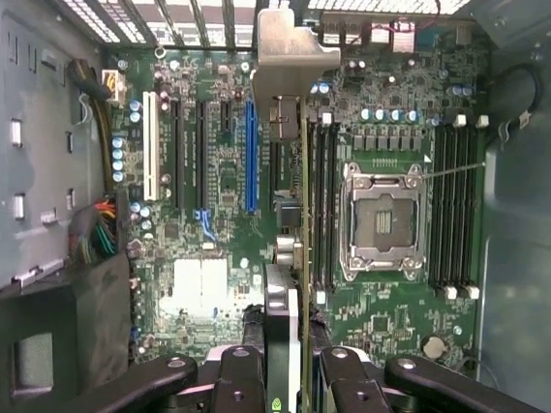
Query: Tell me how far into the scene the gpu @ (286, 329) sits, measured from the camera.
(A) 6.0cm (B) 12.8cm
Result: (B) 12.8cm
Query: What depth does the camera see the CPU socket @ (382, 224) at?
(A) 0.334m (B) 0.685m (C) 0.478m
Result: (A) 0.334m
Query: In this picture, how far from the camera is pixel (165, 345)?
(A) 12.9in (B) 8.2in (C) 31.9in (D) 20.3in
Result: (A) 12.9in
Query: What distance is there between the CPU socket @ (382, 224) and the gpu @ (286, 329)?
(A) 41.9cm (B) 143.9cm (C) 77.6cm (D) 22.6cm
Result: (D) 22.6cm
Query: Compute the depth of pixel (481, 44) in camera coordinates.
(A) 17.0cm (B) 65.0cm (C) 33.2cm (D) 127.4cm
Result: (C) 33.2cm
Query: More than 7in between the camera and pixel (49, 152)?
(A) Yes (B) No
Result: (A) Yes
